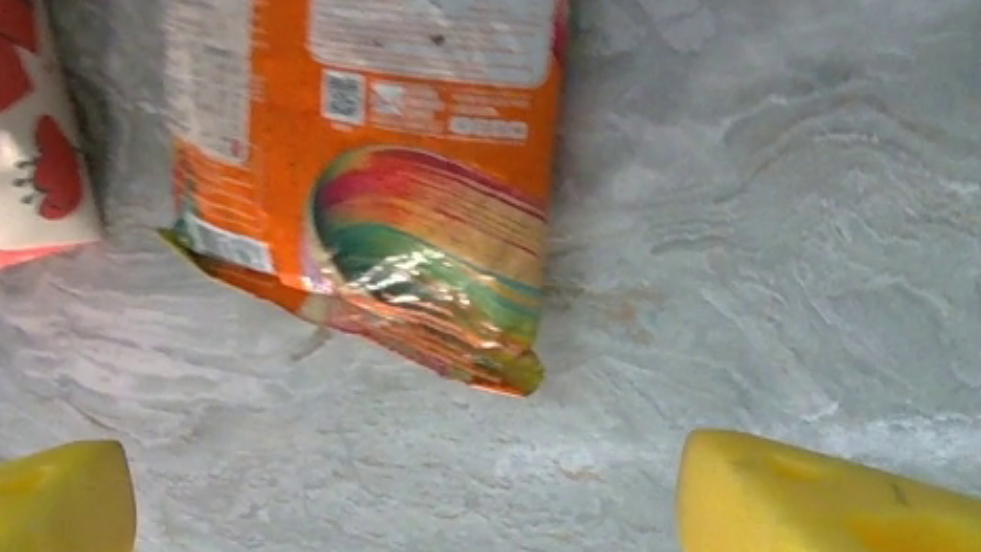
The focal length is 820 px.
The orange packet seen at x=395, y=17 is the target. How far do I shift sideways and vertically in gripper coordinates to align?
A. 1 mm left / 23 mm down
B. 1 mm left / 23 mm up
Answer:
B
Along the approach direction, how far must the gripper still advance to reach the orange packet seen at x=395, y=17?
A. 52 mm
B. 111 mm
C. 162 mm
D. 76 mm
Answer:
B
